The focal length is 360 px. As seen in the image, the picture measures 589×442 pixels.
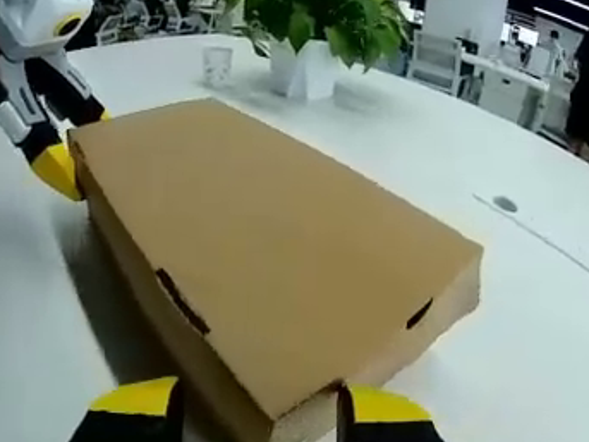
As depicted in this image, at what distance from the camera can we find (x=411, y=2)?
16.164ft

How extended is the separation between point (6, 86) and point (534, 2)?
23.522 feet

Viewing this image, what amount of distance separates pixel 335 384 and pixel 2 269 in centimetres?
29.2

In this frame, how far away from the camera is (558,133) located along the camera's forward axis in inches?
90.73

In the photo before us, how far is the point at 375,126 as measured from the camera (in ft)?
2.069

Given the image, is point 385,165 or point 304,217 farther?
point 385,165

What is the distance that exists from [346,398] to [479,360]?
0.615 feet

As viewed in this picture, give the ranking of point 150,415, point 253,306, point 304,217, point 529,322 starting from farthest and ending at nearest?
point 529,322
point 304,217
point 253,306
point 150,415

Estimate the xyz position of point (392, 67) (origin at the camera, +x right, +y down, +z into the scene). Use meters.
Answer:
(1.232, -1.851, 4.067)

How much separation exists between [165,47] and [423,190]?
1209mm

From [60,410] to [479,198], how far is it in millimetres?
501

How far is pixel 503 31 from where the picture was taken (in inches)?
176.55

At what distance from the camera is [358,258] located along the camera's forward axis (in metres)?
0.154

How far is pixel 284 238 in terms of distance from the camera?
0.526ft

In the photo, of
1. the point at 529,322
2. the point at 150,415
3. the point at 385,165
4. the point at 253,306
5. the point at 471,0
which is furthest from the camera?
the point at 471,0

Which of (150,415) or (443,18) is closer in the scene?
(150,415)

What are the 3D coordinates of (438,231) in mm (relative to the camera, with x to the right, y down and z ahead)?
(75, 6, 178)

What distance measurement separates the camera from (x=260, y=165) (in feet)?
0.707

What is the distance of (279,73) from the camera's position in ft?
2.310

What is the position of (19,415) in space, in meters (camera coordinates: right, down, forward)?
(-0.158, 0.118, 0.146)

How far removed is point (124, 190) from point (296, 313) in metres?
0.119

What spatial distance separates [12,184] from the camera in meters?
0.343

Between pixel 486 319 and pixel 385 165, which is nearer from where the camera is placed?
pixel 486 319
